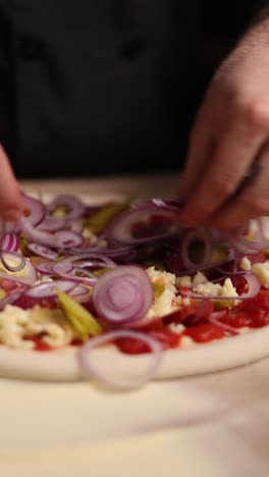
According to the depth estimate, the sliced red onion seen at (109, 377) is twenty-five inches from the camera.
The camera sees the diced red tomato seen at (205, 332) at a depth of twenty-six inches.
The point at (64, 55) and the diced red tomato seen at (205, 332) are thirteen inches apart.
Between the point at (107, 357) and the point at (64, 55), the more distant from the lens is the point at (64, 55).
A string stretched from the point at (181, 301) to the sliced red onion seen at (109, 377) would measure three inches.
